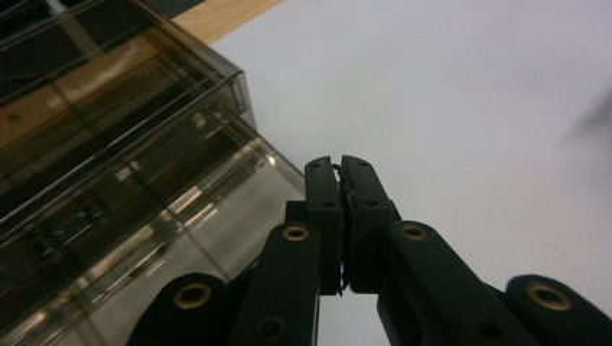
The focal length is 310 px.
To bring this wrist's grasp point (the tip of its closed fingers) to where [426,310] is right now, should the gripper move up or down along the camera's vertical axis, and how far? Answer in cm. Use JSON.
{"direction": "down", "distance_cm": 1.7}

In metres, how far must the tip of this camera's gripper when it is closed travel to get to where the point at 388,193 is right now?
0.152

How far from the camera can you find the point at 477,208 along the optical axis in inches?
9.74

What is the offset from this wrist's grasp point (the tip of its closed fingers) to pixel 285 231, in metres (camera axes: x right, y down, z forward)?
(-0.015, 0.007, -0.038)

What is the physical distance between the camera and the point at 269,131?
0.933 feet

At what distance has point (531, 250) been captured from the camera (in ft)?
0.761

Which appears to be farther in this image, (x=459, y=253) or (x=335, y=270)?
(x=459, y=253)

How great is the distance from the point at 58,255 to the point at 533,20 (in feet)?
1.558

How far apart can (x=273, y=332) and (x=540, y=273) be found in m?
0.251

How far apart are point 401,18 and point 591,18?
0.688 ft

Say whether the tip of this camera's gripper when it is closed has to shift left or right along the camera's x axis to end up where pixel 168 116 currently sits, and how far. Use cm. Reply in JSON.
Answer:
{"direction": "left", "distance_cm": 8.2}

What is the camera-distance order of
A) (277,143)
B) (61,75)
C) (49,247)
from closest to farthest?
(49,247) → (61,75) → (277,143)

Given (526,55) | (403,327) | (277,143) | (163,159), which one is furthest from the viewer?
(526,55)

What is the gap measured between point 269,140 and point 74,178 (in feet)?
0.510

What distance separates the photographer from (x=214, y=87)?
0.172m

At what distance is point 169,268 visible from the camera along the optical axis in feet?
0.747

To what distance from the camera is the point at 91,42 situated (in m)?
0.216

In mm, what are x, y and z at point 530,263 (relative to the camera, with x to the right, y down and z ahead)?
(164, 66, 227)

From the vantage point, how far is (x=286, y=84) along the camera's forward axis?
1.022ft

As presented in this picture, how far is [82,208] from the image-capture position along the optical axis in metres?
0.154

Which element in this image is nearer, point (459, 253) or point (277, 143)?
point (459, 253)

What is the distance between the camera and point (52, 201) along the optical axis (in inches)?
5.66

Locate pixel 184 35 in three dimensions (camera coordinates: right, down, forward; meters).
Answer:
(-0.076, -0.086, 0.195)

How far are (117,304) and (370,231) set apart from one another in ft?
0.703

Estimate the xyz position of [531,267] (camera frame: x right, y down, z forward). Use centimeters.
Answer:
(16.4, 6.9, 22.6)

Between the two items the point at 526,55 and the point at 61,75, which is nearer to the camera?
the point at 61,75

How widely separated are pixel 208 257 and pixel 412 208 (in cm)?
16.1
